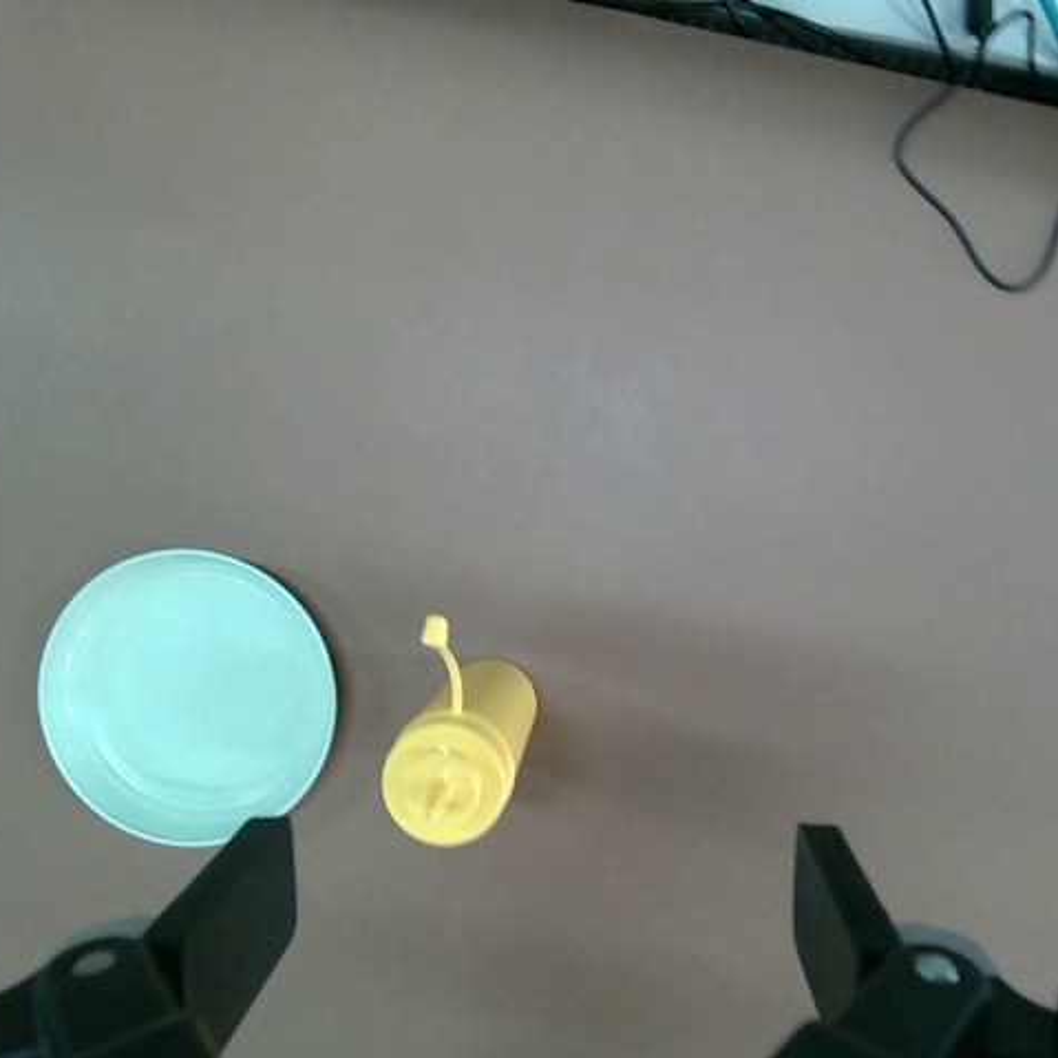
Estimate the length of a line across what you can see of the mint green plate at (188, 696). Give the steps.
Physical span ~ 19.7 cm
Edge pixels: (54, 759), (318, 631)
Span in the image = sqrt((318 - 54)**2 + (759 - 631)**2) = 293 px
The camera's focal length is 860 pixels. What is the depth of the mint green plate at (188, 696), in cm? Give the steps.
Depth = focal length * physical span / span in the image = 860 * 19.7 / 293 = 57.8 cm
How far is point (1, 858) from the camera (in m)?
0.59
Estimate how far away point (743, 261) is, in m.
0.57
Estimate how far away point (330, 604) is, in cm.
58.0
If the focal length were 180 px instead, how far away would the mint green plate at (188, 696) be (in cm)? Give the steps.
Depth = focal length * physical span / span in the image = 180 * 19.7 / 293 = 12.1 cm
